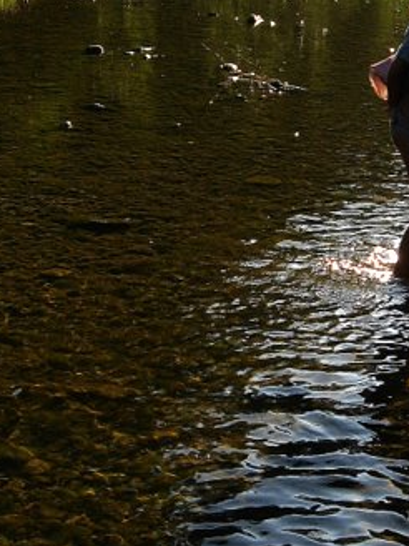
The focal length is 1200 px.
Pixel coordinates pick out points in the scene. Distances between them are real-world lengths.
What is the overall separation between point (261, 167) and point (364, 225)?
1.31m

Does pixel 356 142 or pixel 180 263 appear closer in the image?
pixel 180 263

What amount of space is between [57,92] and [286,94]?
1940 millimetres

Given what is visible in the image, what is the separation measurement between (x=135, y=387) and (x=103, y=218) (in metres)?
2.21

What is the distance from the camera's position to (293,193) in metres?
7.54

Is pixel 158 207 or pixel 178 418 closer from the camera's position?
pixel 178 418

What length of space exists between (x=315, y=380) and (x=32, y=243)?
2165 millimetres

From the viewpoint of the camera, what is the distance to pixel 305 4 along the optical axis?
15427 mm

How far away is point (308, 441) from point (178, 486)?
584mm

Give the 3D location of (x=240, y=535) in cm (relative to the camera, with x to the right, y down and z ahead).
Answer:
(12, 85, 391)

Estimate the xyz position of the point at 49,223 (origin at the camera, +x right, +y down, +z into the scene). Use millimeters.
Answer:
(-886, -281, 6894)

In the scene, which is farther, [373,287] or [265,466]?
[373,287]

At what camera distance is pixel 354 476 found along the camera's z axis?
4.28 meters

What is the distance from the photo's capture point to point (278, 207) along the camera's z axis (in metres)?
7.27

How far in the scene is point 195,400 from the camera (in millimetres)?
4854

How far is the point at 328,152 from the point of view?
853 centimetres

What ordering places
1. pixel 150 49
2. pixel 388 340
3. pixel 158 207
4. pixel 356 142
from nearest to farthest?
pixel 388 340, pixel 158 207, pixel 356 142, pixel 150 49

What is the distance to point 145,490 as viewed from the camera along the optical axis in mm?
4175

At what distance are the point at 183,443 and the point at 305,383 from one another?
2.38 feet

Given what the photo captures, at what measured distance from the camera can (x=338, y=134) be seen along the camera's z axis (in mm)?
9043

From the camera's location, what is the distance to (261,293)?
19.5ft

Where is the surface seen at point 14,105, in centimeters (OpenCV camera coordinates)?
(-152, -133, 960)

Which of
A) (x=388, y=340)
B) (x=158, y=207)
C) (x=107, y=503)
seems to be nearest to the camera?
(x=107, y=503)
